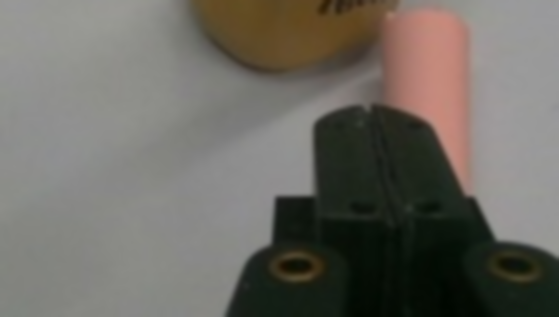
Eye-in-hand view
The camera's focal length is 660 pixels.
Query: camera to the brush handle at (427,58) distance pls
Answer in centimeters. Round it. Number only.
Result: 20
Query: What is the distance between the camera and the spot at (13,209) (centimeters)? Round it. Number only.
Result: 20
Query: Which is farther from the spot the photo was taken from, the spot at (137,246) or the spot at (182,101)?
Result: spot at (182,101)
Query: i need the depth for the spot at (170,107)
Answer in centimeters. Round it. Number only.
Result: 22
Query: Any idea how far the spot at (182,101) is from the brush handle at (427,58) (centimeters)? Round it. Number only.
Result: 8
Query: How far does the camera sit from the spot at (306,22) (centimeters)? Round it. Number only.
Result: 21
